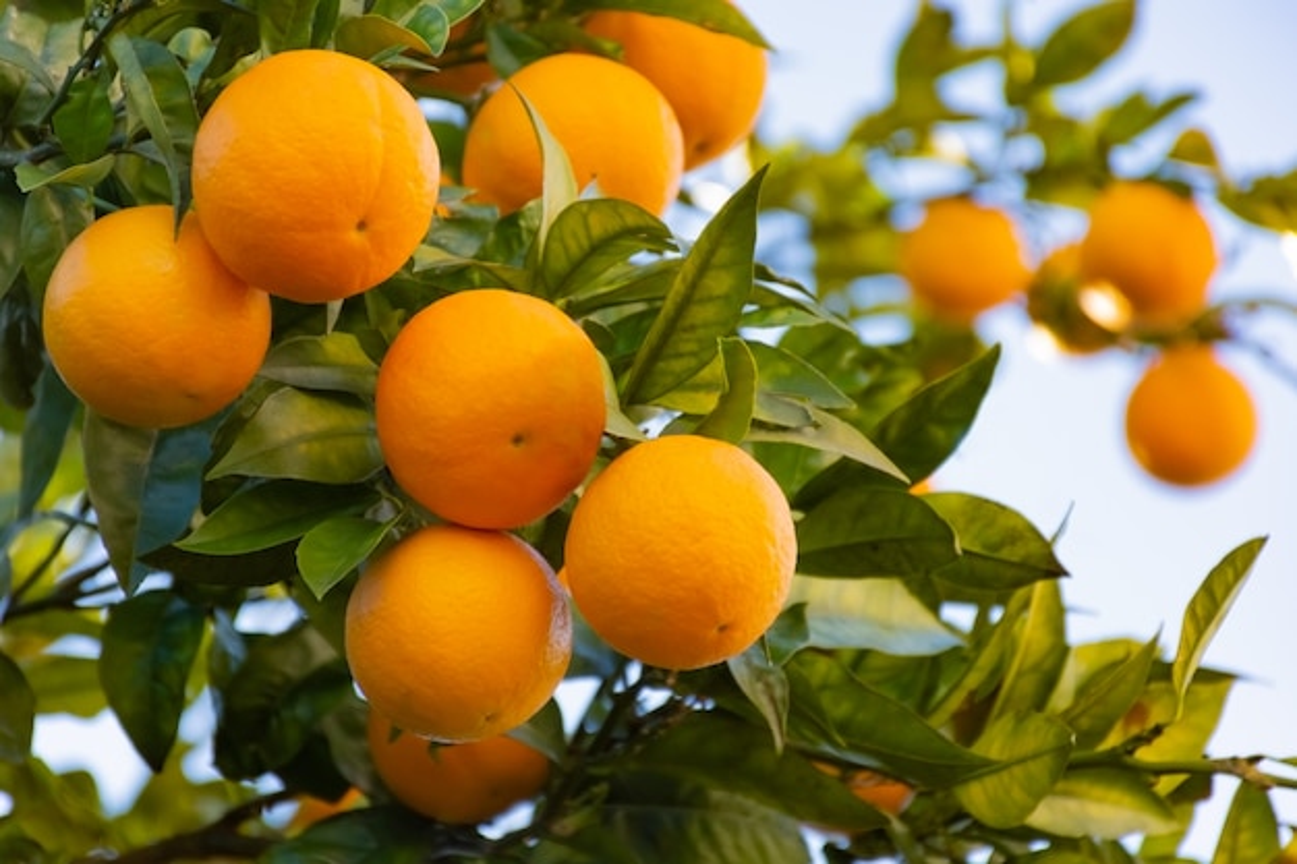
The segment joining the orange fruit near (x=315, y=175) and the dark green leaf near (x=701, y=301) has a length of 129 mm.
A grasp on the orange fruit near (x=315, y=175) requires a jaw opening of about 75 mm.
